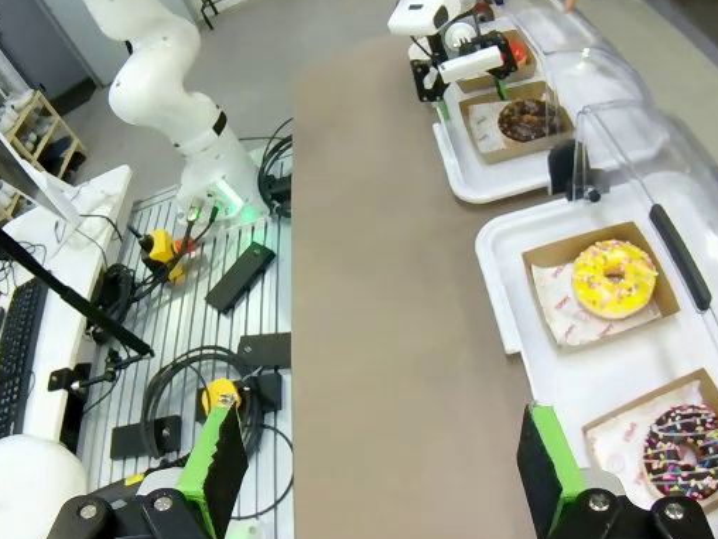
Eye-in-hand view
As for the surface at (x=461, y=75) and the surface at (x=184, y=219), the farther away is the surface at (x=184, y=219).
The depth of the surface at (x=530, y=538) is 415 mm.
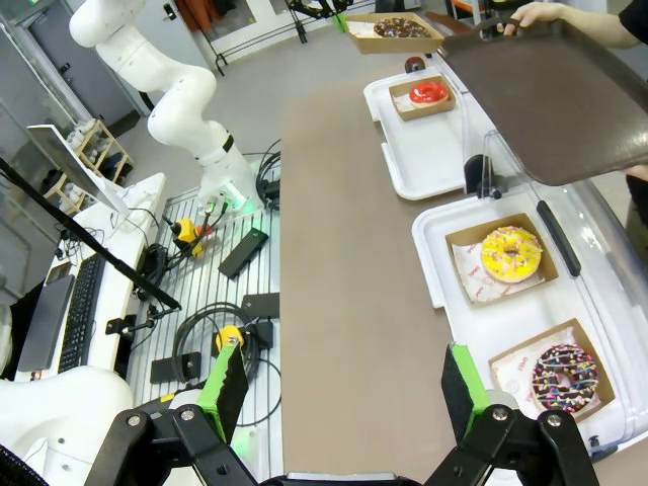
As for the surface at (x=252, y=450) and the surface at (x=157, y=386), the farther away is the surface at (x=157, y=386).
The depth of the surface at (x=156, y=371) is 805 mm.
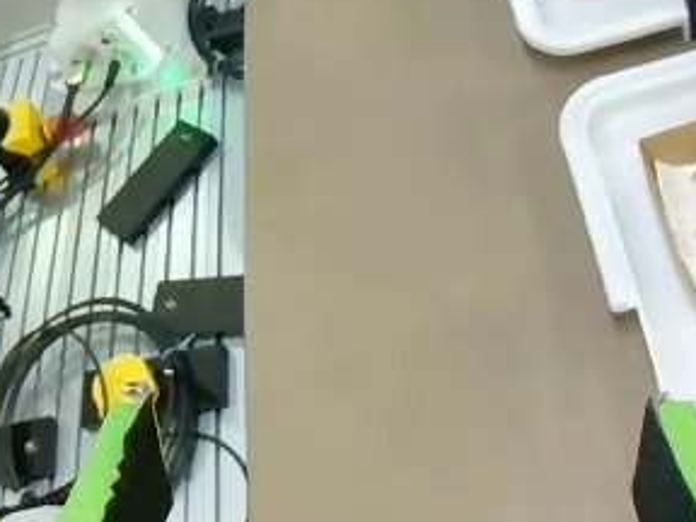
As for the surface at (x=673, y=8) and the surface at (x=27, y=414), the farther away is the surface at (x=27, y=414).
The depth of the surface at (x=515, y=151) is 628 mm.
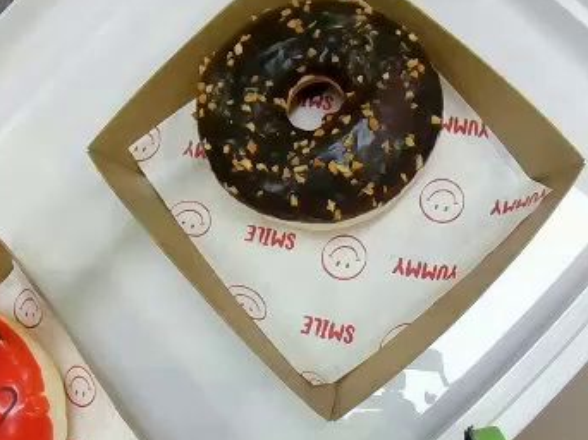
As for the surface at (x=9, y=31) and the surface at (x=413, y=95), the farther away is the surface at (x=9, y=31).
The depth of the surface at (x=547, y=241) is 234 mm.
